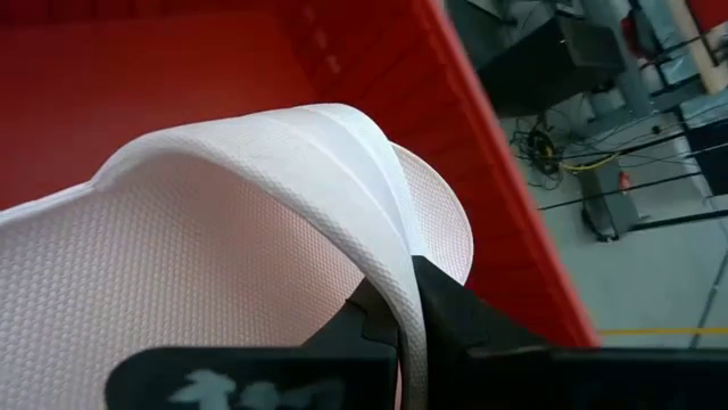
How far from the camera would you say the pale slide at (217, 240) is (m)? 0.122
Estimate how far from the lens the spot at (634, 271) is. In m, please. 2.589
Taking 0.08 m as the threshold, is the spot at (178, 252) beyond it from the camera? Yes
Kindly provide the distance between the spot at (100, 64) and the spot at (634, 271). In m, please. 3.180
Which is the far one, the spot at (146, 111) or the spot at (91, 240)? spot at (146, 111)
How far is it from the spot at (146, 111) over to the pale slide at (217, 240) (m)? 0.270
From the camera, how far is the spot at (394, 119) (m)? 0.366
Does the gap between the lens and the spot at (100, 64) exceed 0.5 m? No
